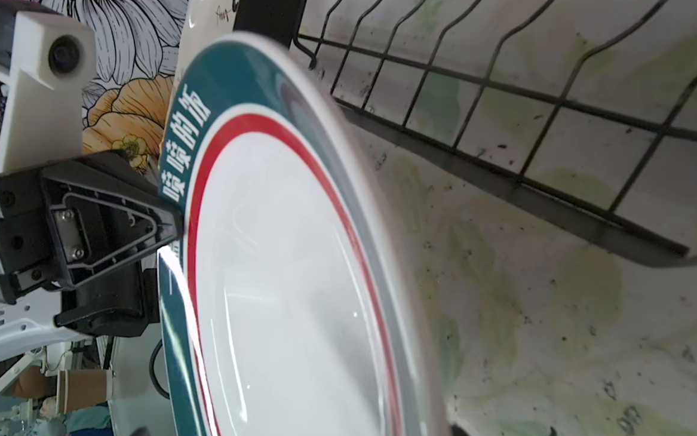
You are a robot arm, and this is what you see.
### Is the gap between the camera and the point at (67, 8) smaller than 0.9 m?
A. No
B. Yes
B

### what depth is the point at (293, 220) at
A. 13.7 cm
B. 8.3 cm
A

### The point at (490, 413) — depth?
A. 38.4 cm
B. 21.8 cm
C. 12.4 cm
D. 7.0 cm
B

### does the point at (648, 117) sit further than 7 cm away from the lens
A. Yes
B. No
A

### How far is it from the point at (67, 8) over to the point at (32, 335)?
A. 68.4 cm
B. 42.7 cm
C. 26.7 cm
B

